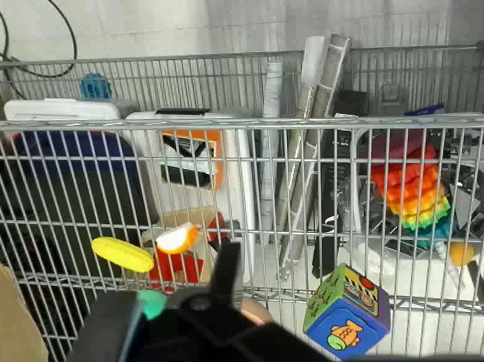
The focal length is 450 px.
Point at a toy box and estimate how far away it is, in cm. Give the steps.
Location: (348, 318)
Edge pixels: (315, 292), (381, 339)
Apparent span = √((381 - 315)² + (339 - 292)²) = 81 px
Physical span ≈ 9.7 cm
Distance from the camera = focal length · physical span / apparent span = 450 · 9.7 / 81 = 53.9 cm
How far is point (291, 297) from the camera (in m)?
0.706
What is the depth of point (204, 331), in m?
0.106
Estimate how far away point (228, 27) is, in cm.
119.9
